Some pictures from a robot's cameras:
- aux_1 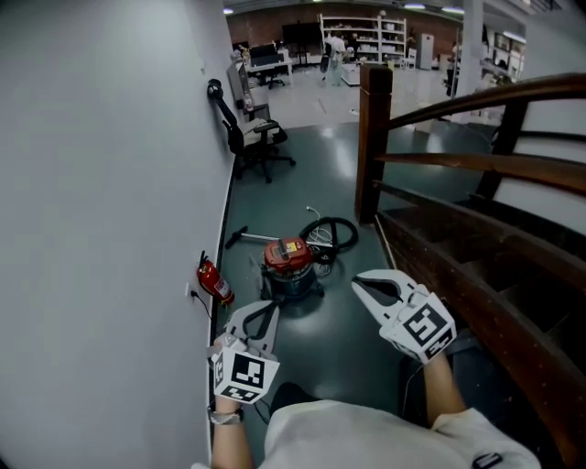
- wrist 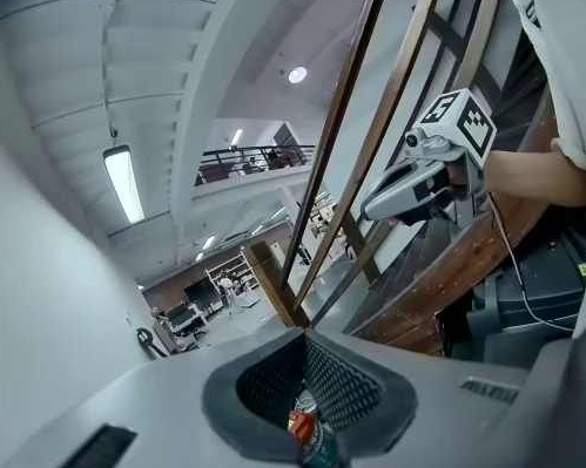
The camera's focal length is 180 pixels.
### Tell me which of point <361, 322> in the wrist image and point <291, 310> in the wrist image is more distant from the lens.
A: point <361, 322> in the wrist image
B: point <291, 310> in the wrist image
B: point <291, 310> in the wrist image

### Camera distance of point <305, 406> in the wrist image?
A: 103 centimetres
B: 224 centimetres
A: 103 centimetres

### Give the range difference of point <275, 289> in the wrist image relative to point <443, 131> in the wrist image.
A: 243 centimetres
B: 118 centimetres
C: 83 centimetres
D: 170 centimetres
B: 118 centimetres

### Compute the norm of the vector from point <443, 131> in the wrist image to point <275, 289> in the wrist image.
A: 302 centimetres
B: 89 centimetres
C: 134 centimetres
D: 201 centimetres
C: 134 centimetres

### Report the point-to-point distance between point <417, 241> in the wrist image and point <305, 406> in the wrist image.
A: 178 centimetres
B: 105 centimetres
A: 178 centimetres

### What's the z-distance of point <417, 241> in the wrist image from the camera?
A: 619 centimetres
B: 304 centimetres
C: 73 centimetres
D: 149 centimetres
D: 149 centimetres

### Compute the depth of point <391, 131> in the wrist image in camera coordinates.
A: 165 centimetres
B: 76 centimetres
A: 165 centimetres

